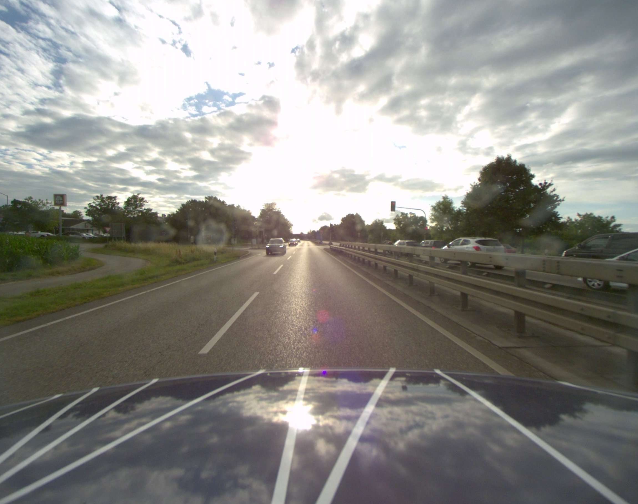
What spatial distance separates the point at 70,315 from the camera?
5.75m

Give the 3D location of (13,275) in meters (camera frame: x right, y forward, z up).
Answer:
(-15.19, 11.87, -1.16)

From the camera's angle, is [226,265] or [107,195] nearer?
[226,265]

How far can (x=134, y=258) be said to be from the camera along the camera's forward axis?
24.1m

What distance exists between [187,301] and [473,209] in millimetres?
32792

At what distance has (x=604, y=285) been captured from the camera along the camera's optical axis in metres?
2.65

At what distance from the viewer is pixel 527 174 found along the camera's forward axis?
3128cm

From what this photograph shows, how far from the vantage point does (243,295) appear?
24.9 ft

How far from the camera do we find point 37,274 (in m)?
12.4

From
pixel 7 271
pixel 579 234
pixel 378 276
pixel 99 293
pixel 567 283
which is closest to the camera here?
pixel 567 283

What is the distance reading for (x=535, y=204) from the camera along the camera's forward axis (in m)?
29.6

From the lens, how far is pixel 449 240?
122 ft

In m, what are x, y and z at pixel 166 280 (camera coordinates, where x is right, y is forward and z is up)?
(-6.56, 10.57, -1.22)

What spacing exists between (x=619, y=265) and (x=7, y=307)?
16.4 m

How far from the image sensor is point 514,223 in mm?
28913

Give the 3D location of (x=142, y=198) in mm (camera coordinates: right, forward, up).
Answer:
(-47473, 65065, 14423)

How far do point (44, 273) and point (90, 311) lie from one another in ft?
36.4

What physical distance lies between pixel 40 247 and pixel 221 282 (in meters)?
15.1

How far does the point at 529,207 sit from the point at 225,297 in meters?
34.1

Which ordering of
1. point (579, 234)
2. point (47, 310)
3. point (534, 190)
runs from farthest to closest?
point (579, 234) > point (534, 190) > point (47, 310)

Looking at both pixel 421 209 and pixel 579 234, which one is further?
pixel 579 234

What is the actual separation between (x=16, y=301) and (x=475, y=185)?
38.7 metres

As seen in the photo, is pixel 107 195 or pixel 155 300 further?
pixel 107 195
